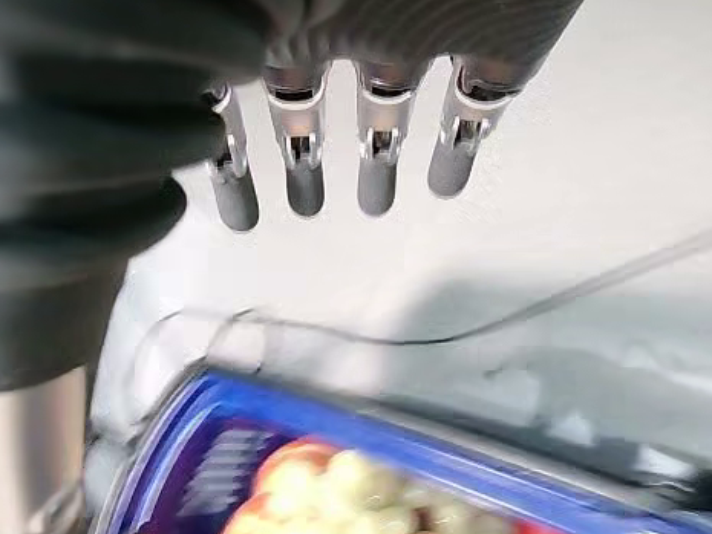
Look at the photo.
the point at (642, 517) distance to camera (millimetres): 249
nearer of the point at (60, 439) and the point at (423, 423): point at (60, 439)
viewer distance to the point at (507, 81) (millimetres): 111
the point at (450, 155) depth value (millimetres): 167
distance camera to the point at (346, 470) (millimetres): 359
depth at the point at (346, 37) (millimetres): 83
